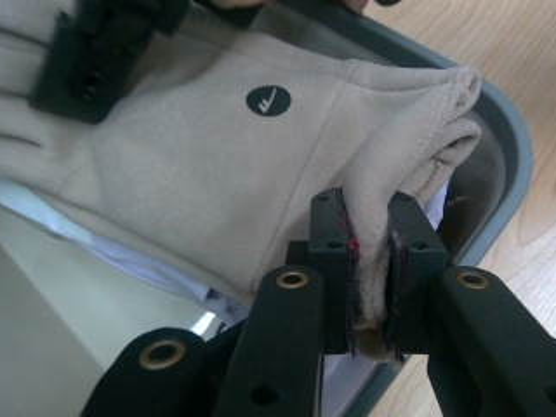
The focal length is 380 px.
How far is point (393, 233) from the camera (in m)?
0.085
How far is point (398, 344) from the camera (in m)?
0.081
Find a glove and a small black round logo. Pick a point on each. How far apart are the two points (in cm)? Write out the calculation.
Glove: at (252, 124), depth ≈ 12.8 cm
Small black round logo: at (270, 99), depth ≈ 13.2 cm
Offset in the image plane ≈ 1.1 cm
Depth offset = 13.2 − 12.8 = 0.4 cm
Distance = √(offset in the image plane² + depth offset²) = √(1.1² + 0.4²) = 1.2 cm
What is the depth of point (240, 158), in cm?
12.3
